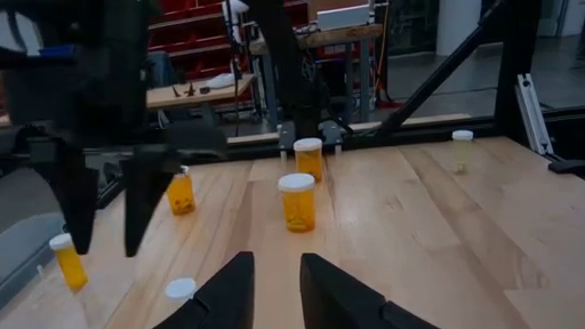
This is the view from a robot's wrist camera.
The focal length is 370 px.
Along where the gripper points, the separation between its tips and the small bottle at <296, 184> is 34.2 cm.
The side-to-side move that centers the gripper on the small bottle at <296, 184> is 4.6 cm right.
